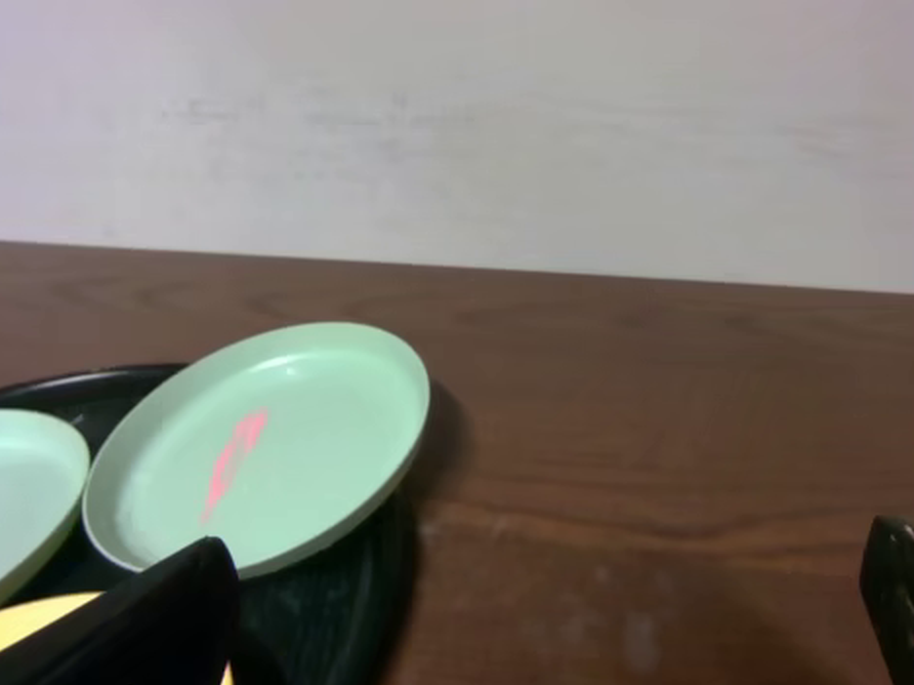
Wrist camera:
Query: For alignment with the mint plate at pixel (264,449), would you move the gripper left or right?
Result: left
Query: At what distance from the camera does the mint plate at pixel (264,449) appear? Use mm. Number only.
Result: 365
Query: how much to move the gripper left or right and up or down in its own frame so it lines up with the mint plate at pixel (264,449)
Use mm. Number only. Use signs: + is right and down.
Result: (-156, 133)
